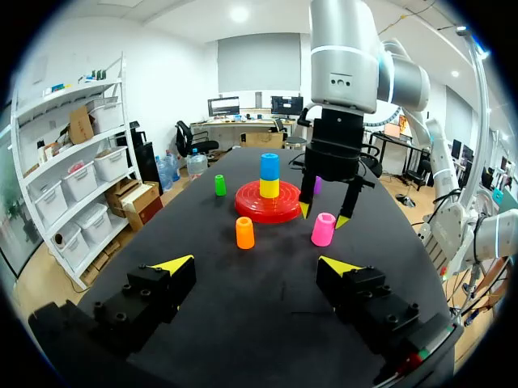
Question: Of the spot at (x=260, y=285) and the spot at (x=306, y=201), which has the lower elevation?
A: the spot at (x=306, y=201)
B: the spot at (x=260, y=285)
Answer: B

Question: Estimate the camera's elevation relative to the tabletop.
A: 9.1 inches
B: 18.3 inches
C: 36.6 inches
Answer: A

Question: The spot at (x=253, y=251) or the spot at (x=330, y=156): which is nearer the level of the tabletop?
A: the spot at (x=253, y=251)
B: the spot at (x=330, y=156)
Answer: A

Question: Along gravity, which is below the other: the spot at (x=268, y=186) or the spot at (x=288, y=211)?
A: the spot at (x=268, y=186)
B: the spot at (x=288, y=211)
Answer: B

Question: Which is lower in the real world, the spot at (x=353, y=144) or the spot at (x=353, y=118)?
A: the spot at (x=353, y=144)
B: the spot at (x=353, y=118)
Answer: A

